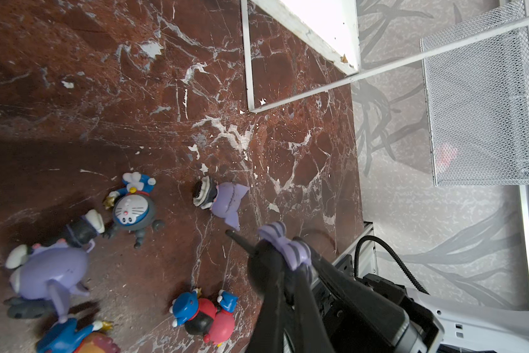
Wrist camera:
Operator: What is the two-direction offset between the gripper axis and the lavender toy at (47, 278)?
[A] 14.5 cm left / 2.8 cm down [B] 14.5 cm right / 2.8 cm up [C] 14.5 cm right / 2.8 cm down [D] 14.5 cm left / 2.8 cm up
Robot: A
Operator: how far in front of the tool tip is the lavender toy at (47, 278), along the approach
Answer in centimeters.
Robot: 2.6 cm
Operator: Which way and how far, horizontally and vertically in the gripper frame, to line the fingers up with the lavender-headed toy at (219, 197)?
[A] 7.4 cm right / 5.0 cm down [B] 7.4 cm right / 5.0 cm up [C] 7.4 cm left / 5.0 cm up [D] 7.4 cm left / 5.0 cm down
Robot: D
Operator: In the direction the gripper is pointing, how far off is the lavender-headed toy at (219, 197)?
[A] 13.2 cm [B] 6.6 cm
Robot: A
